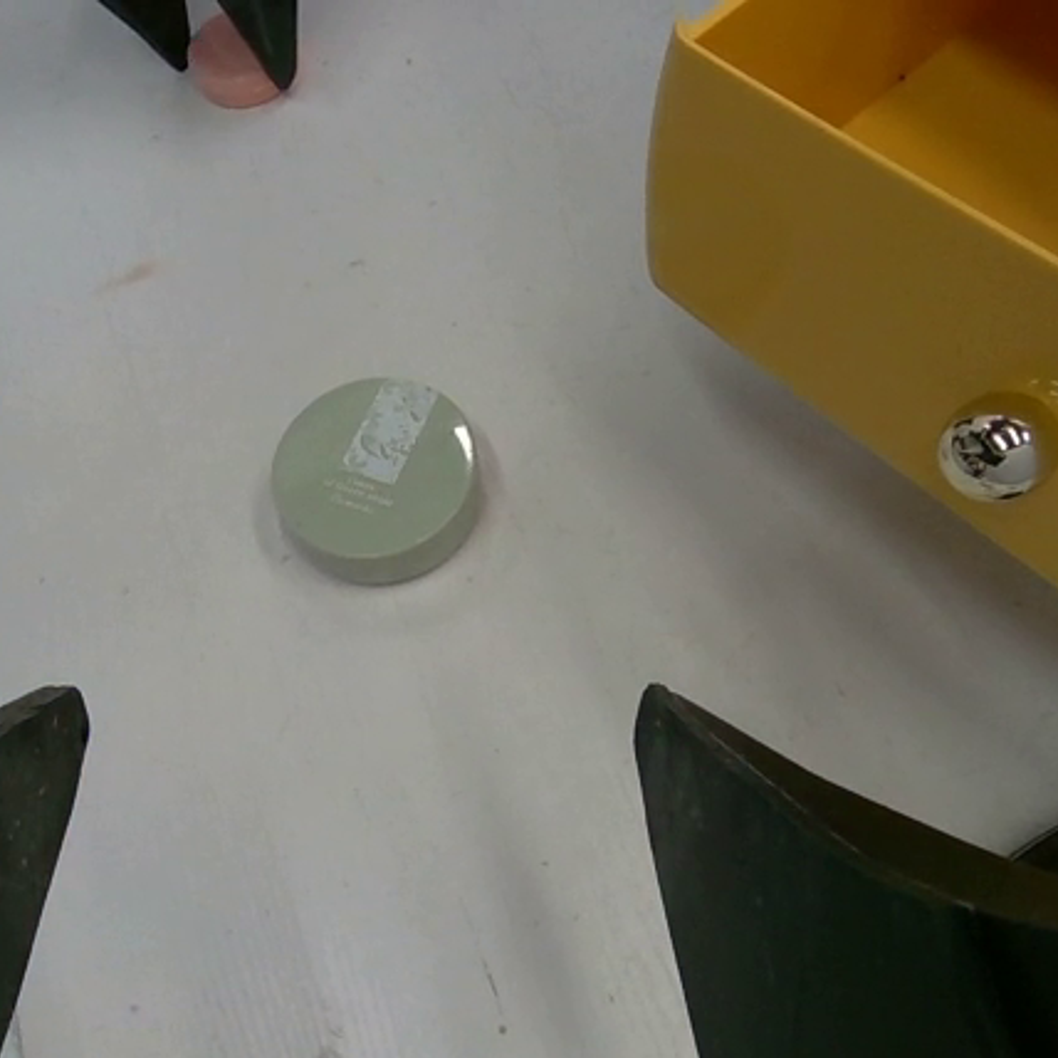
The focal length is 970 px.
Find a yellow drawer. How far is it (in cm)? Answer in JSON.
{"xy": [923, 198], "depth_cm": 18.8}
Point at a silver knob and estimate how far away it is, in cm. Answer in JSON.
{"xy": [994, 456], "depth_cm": 19.8}
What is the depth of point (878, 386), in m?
0.230
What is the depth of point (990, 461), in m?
0.199
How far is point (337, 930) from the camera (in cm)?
31.8
